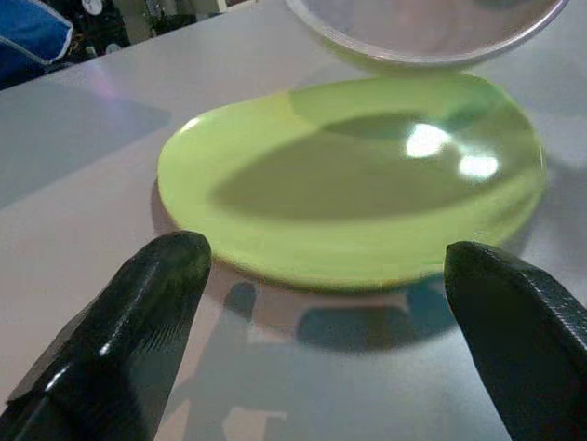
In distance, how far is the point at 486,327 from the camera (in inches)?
3.22

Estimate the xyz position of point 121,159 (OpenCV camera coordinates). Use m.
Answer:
(-0.124, -0.044, 0.276)

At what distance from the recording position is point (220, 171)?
227mm

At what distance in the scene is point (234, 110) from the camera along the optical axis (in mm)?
271

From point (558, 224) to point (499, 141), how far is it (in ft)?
0.20

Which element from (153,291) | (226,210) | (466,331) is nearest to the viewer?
(153,291)

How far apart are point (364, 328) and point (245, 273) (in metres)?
0.06

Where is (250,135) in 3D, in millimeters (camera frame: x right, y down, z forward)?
(-28, -56, 253)

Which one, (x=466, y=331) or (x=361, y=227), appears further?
(x=361, y=227)

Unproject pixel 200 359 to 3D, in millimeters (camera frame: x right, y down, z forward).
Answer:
(-34, 51, 139)

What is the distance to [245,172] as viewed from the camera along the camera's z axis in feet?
0.74

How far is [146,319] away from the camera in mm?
66

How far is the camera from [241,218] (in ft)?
0.62

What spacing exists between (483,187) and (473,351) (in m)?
0.12

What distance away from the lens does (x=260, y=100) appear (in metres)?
0.28

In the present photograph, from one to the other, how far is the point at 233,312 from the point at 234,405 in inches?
1.41

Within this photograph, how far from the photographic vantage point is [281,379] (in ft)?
0.42

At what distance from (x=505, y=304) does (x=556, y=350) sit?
0.01 m

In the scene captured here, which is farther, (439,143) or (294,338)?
(439,143)

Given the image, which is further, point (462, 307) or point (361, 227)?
point (361, 227)

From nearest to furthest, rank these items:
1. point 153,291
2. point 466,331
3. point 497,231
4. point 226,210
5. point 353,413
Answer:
point 153,291 < point 466,331 < point 353,413 < point 497,231 < point 226,210

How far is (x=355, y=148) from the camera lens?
0.24 meters

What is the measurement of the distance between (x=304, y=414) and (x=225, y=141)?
0.18 m
